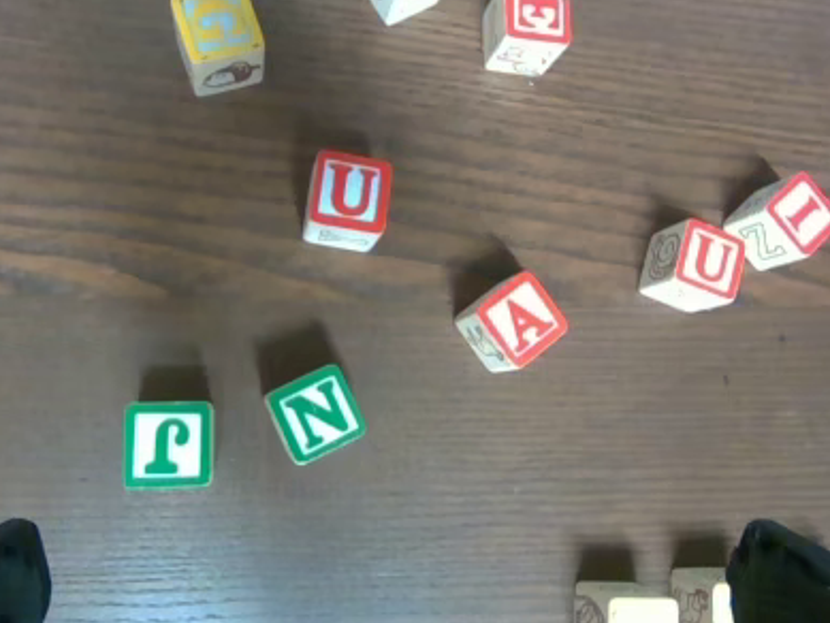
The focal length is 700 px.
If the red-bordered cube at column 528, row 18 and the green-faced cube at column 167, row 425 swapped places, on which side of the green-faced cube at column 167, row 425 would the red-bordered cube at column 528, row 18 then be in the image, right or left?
left
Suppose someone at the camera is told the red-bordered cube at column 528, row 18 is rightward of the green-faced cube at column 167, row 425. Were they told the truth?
yes
